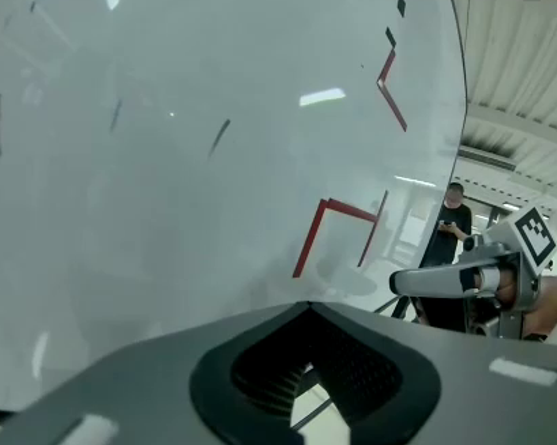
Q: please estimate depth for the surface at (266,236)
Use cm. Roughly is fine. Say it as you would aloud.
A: sixteen centimetres
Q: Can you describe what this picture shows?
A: A gripper's view of a large glossy white surface with red and dark tape marks, with a hand and a gripper-like device at the right and a person in dark clothes standing behind.
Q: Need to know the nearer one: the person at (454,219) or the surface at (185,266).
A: the surface at (185,266)
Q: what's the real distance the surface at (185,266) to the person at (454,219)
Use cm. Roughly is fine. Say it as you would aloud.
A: two hundred fifty-six centimetres
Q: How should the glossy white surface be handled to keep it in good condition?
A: Touch it gently and keep hard or sharp edges from scraping it.
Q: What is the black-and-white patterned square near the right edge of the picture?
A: A printed square marker
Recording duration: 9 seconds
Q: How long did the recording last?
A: 9 seconds
